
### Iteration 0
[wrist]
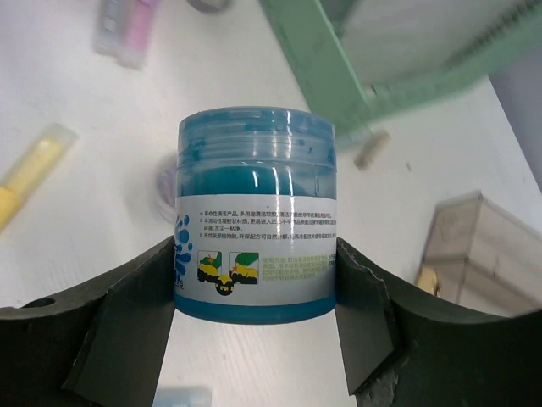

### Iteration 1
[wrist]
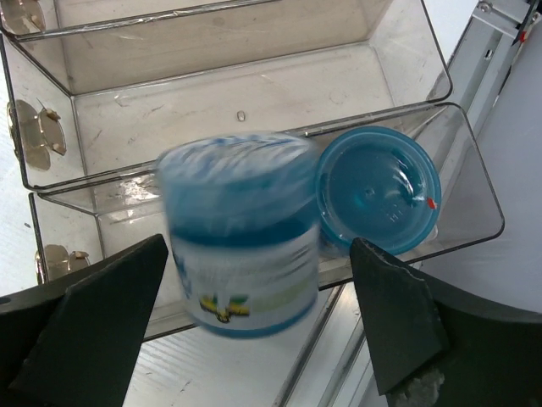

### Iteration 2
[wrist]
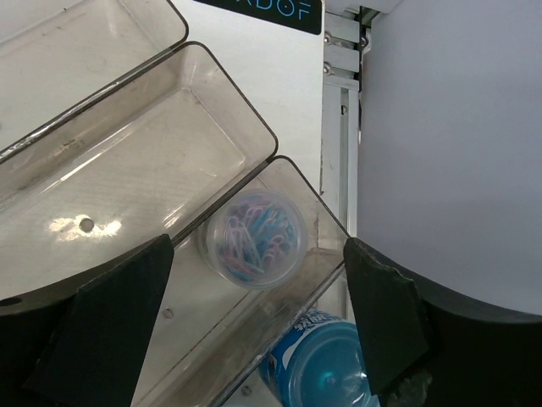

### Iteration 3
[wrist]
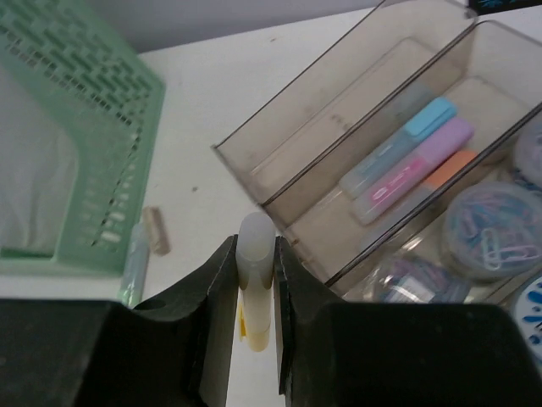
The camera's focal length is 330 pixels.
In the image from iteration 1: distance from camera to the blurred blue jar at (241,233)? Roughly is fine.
122mm
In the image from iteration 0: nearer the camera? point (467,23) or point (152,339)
Point (152,339)
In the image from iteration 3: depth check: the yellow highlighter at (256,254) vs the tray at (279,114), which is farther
The tray
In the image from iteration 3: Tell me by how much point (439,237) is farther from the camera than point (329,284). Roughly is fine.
39mm
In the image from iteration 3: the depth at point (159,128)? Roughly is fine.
427mm
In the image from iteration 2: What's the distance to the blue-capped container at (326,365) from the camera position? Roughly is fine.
188mm
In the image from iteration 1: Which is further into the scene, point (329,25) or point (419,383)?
Point (329,25)
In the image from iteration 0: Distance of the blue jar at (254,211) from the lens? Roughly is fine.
105mm
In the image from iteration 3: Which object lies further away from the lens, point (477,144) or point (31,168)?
Point (31,168)
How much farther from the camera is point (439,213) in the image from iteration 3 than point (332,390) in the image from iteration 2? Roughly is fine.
75mm
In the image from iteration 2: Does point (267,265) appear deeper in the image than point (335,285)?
Nope
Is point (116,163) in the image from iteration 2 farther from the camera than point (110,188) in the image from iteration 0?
Nope
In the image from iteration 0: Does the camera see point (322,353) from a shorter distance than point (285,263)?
Nope
